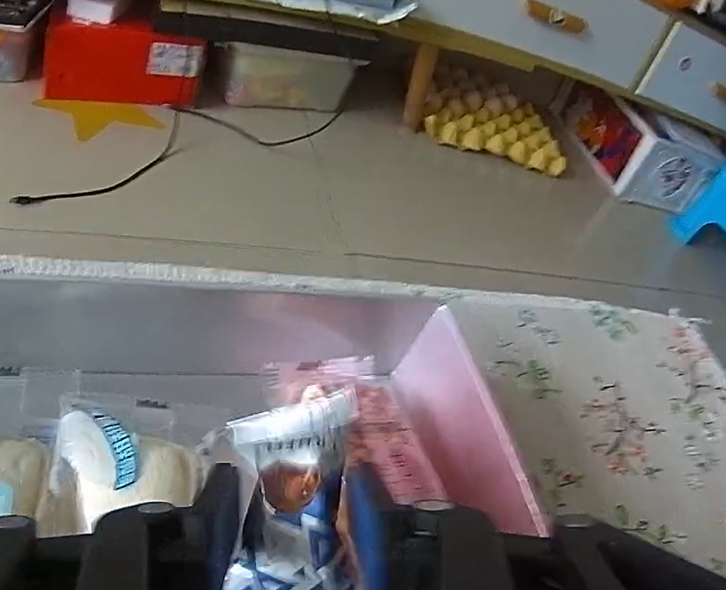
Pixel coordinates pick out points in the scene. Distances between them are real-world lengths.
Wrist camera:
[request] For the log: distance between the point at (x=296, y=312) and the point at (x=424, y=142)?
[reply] About 92.0 cm.
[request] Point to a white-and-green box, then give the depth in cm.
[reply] I can't spot any white-and-green box.
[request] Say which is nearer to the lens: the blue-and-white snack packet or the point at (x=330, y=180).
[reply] The blue-and-white snack packet.
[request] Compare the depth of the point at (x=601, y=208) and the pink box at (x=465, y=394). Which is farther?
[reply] The point at (x=601, y=208).
